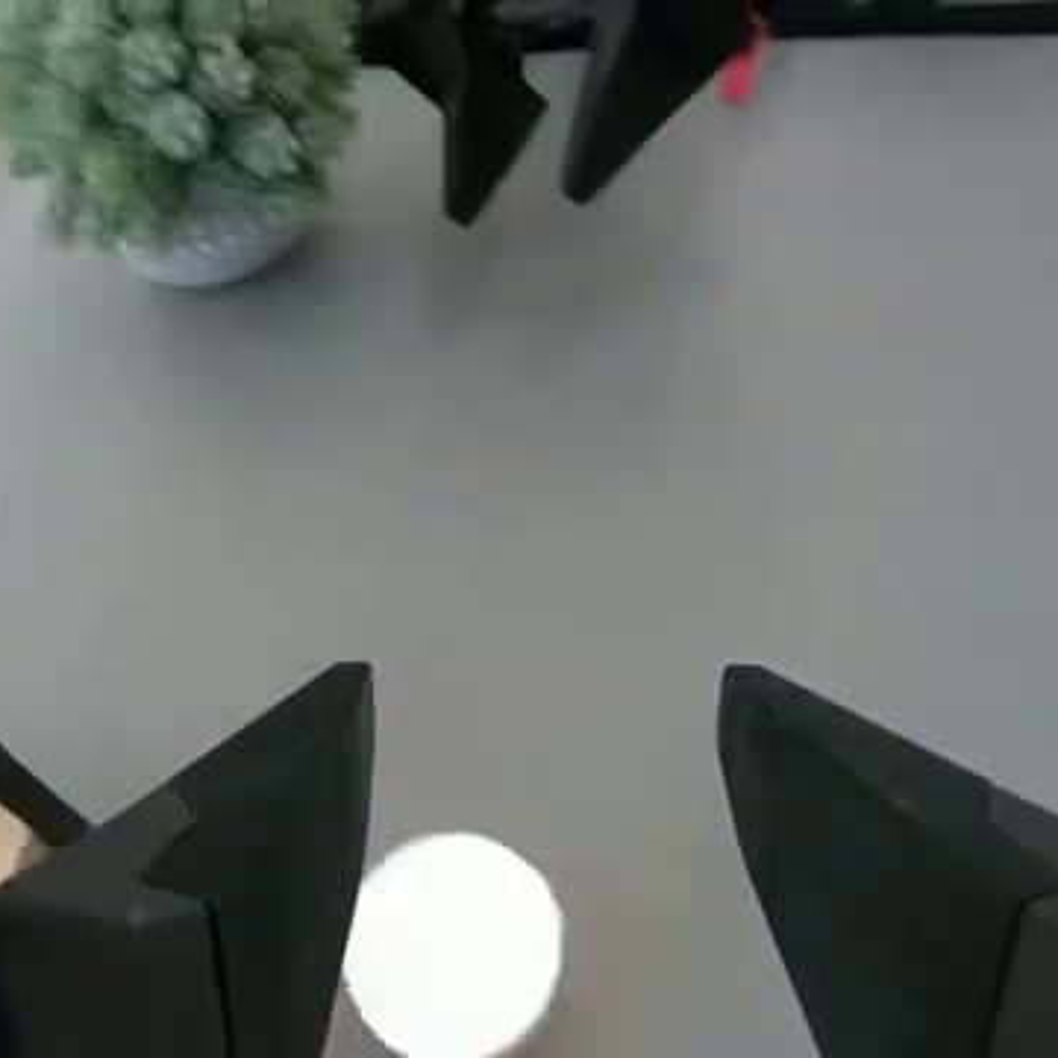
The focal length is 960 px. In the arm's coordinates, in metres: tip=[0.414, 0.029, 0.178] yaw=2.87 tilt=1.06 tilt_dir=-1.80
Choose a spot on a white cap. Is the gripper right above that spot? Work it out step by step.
White cap: at (456, 941)
Where the gripper would land: (561, 972)
Offset right in the image ≈ -0.021 m
Offset up in the image ≈ 0.007 m
Image right, in the arm's axes = (cos(yaw), sin(yaw)) = (cos(2.87), sin(2.87)) = (-0.963, 0.268)
Image up, in the arm's axes = (-sin(yaw), cos(yaw)) = (-0.268, -0.963)
Move = offset right · image right + offset up · image up = -0.021 · (-0.963, 0.268) + 0.007 · (-0.268, -0.963) = (0.018, -0.012) m
New position = tip + move = (0.414, 0.029) + (0.018, -0.012) = (0.432, 0.017) m
Distance to move = √(0.018² + (-0.012)²) = 0.022 m
Lined up (within 0.02 m)? 0.022 ≥ 0.02, so no
